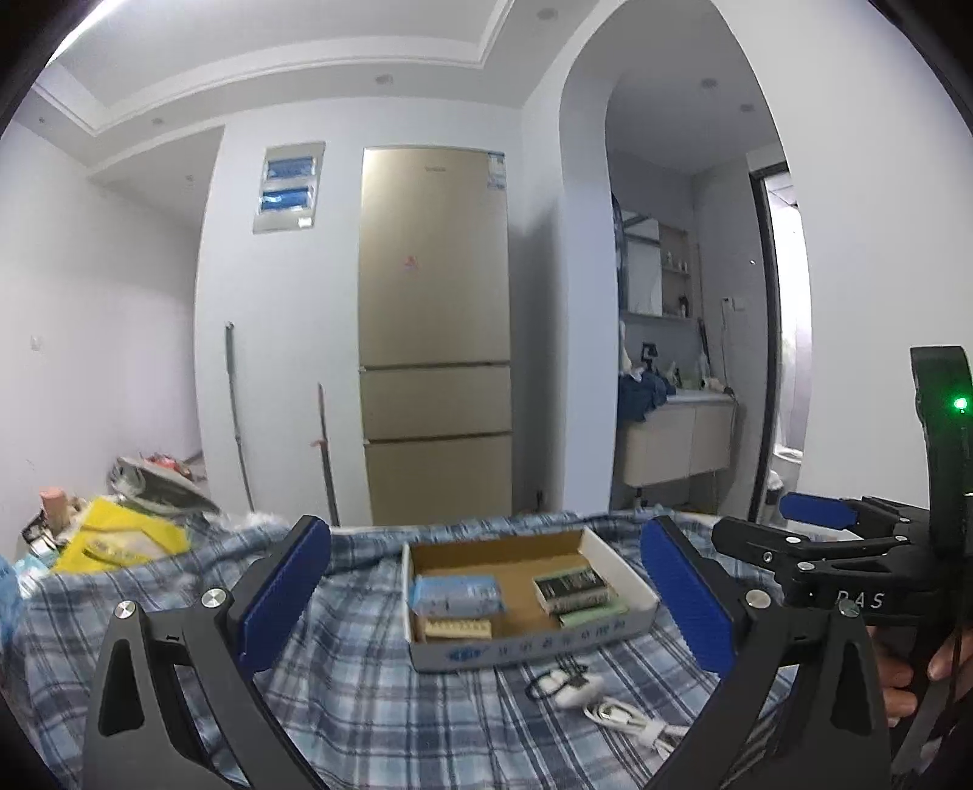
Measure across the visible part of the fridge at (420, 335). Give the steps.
Physical span ~ 51.5 cm
Opposite edges: (359, 337), (509, 333)
Apparent span = sqrt((509 - 359)**2 + (337 - 333)**2) = 150 px
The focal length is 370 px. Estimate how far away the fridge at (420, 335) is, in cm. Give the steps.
Depth = focal length * physical span / apparent span = 370 * 51.5 / 150 = 127.0 cm
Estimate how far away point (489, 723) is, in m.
0.21
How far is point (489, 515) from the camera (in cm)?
137.8
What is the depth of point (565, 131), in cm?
128.9
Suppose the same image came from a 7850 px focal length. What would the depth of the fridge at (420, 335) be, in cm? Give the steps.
Depth = focal length * physical span / apparent span = 7850 * 51.5 / 150 = 2695.2 cm
